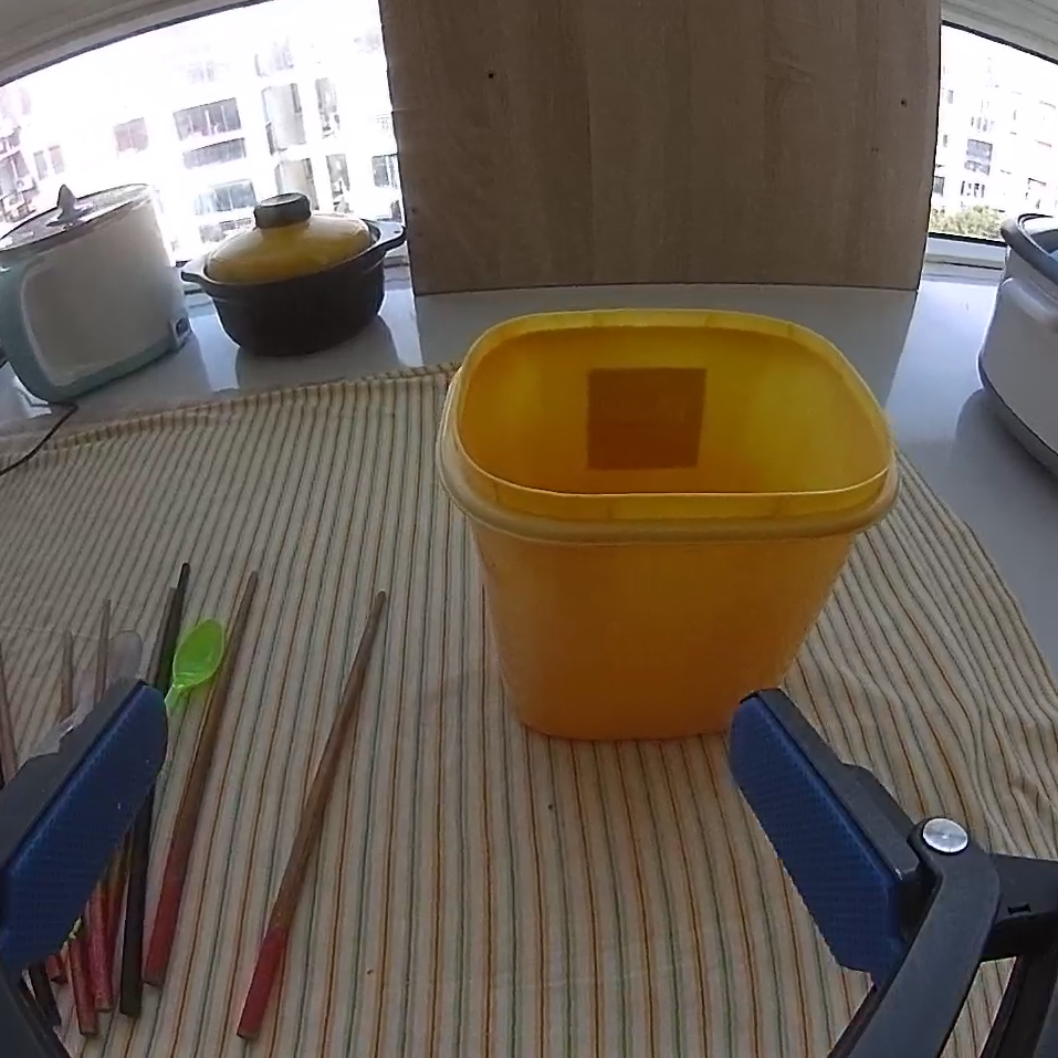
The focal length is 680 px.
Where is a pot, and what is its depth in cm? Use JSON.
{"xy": [293, 283], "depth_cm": 50.5}
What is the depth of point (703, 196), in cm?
56.3
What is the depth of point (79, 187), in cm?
65.7
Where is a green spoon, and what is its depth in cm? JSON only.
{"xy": [201, 647], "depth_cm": 31.7}
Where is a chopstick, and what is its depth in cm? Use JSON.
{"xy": [317, 797], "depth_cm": 25.3}
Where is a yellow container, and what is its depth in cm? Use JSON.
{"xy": [656, 422], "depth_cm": 27.5}
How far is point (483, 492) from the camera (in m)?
0.184
